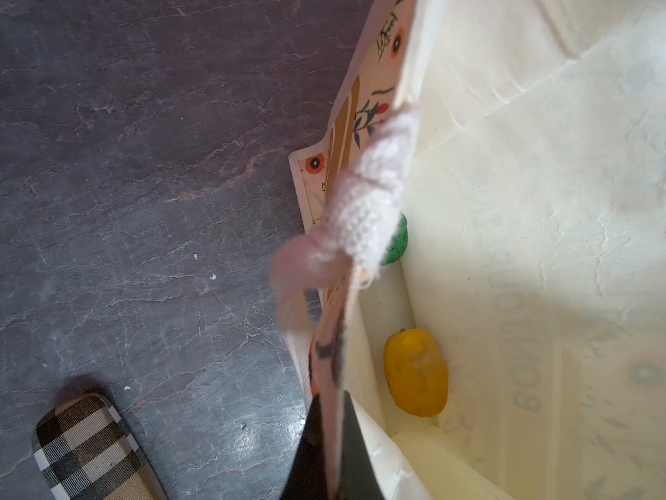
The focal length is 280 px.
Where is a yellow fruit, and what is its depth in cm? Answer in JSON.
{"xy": [416, 372], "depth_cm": 27.8}
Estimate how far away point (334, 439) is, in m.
0.067
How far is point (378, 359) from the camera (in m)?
0.318
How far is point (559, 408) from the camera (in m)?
0.231
